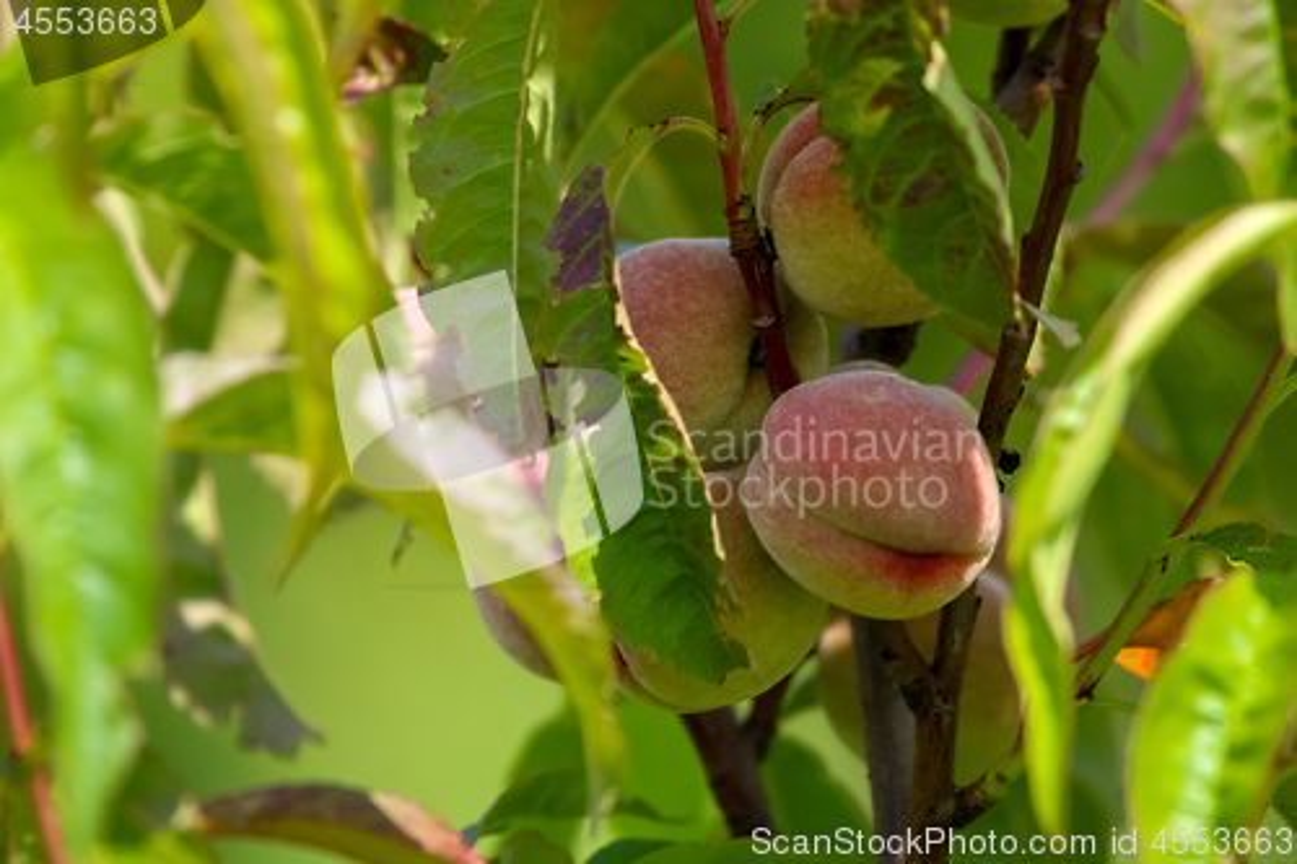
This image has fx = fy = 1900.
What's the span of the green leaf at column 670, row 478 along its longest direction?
Roughly 11.1 cm.

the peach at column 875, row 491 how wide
About 5.5 cm across.

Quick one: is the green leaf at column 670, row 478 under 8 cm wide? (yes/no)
Yes.

